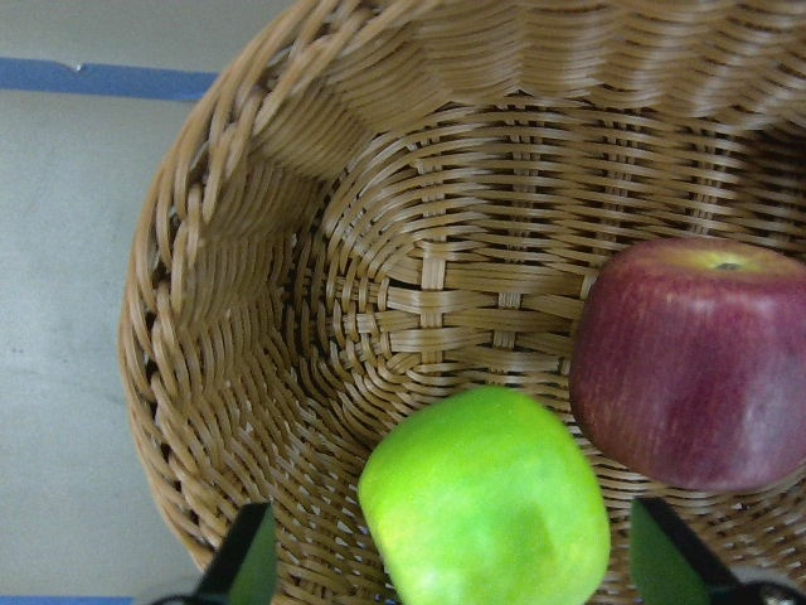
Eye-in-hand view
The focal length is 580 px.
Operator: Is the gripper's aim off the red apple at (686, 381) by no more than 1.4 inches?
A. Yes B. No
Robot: B.
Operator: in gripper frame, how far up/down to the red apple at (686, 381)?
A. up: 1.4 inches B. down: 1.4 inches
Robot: A.
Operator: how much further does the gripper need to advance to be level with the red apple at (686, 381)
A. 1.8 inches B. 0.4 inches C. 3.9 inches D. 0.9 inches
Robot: B.
